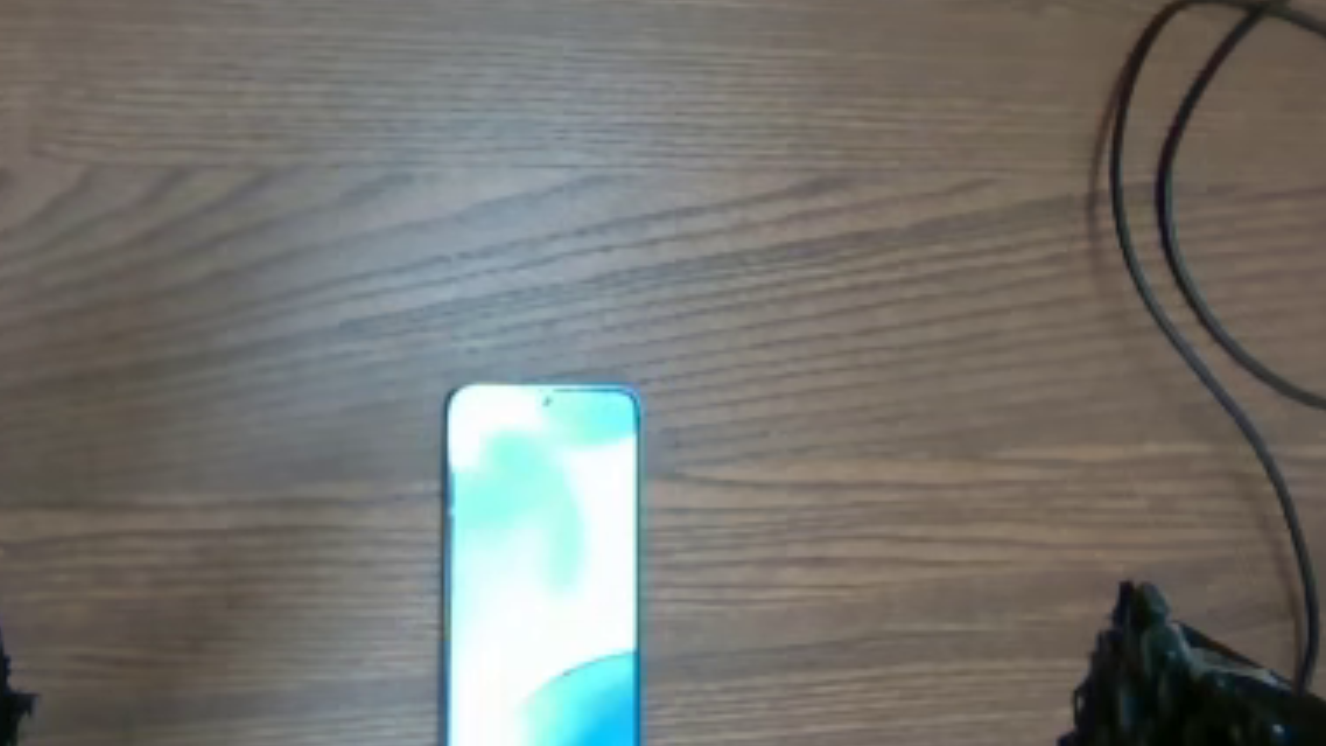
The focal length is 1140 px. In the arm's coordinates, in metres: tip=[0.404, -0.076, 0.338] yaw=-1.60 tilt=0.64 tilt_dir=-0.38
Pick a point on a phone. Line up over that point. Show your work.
Phone: at (544, 439)
Where the gripper would land: (331, 476)
Error right in the picture ≈ 0.079 m
Error up in the picture ≈ 0.014 m
Picture right, in the arm's axes = (cos(yaw), sin(yaw)) = (cos(-1.60), sin(-1.60)) = (-0.029, -1.000)
Picture up, in the arm's axes = (-sin(yaw), cos(yaw)) = (1.000, -0.029)
Move = error right × picture right + error up × picture up = 0.079 × (-0.029, -1.000) + 0.014 × (1.000, -0.029) = (0.012, -0.079) m
Goal = tip + move = (0.404, -0.076) + (0.012, -0.079) = (0.416, -0.155) m
Length of the move = √(0.012² + (-0.079)²) = 0.080 m
Lined up before moving (within 0.02 m)? 0.080 ≥ 0.02, so no
